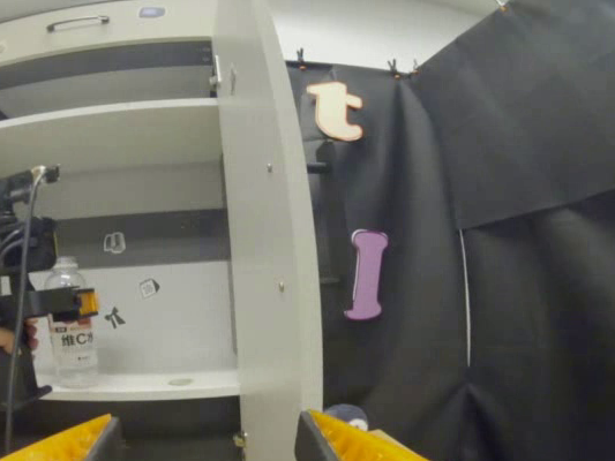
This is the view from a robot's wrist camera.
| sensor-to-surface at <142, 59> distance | 550 mm. |
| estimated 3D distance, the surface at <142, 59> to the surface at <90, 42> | 104 mm. |
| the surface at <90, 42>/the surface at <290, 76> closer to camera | The surface at <90, 42>. |
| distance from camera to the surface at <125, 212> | 711 mm. |
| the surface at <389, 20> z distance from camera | 1490 mm. |
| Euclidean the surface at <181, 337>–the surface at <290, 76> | 1030 mm. |
